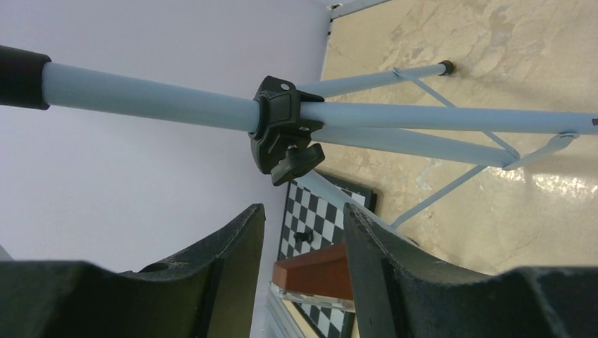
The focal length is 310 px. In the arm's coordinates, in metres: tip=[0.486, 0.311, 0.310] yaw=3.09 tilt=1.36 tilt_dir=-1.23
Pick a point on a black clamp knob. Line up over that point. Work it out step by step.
Black clamp knob: at (285, 156)
Where the gripper would land: (574, 248)
Offset right in the image: about -0.009 m
Offset up in the image: about 0.039 m
Image right, in the arm's axes = (cos(yaw), sin(yaw)) = (cos(3.09), sin(3.09)) = (-0.999, 0.052)
Image up, in the arm's axes = (-sin(yaw), cos(yaw)) = (-0.052, -0.999)
Move = offset right * image right + offset up * image up = -0.009 * (-0.999, 0.052) + 0.039 * (-0.052, -0.999) = (0.007, -0.039) m
New position = tip + move = (0.486, 0.311) + (0.007, -0.039) = (0.493, 0.272) m
Distance to move = sqrt(0.007^2 + (-0.039)^2) = 0.040 m
Lined up already (within 0.02 m)? 0.040 >= 0.02, so no
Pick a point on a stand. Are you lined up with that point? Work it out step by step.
Stand: at (287, 117)
Where the gripper would land: (574, 248)
Offset right in the image: about 0.006 m, after correcting for the viewing angle (in raw pixels, the point is left of the landing spot)
Offset up in the image: about 0.054 m
Image right, in the arm's axes = (cos(yaw), sin(yaw)) = (cos(3.09), sin(3.09)) = (-0.999, 0.052)
Image up, in the arm's axes = (-sin(yaw), cos(yaw)) = (-0.052, -0.999)
Move = offset right * image right + offset up * image up = 0.006 * (-0.999, 0.052) + 0.054 * (-0.052, -0.999) = (-0.009, -0.054) m
New position = tip + move = (0.486, 0.311) + (-0.009, -0.054) = (0.477, 0.257) m
Distance to move = sqrt((-0.009)^2 + (-0.054)^2) = 0.055 m
Lined up (within 0.02 m)? 0.055 >= 0.02, so no
